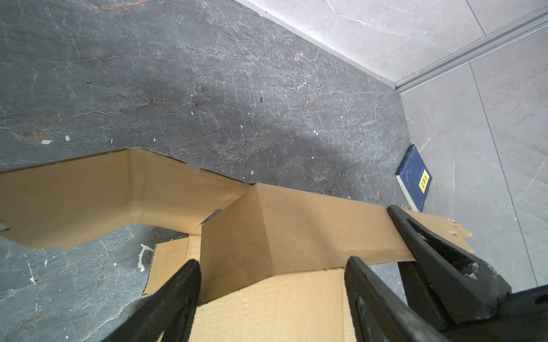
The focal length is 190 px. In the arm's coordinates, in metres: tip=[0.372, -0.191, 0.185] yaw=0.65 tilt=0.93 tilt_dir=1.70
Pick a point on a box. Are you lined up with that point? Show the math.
Box: at (273, 248)
Spot straight below the gripper: (272, 273)
Offset right in the image: about -0.007 m
Offset up in the image: about 0.012 m
Image right, in the arm's axes = (cos(yaw), sin(yaw)) = (cos(0.65), sin(0.65)) = (0.796, 0.605)
Image up, in the arm's axes = (-sin(yaw), cos(yaw)) = (-0.605, 0.796)
Move = offset right * image right + offset up * image up = -0.007 * (0.796, 0.605) + 0.012 * (-0.605, 0.796) = (-0.013, 0.005) m
Target = tip + move = (0.372, -0.191) + (-0.013, 0.005) = (0.359, -0.186) m
Length of the move = sqrt((-0.013)^2 + 0.005^2) = 0.014 m
Lined up (within 0.02 m)? 0.014 < 0.02, so yes
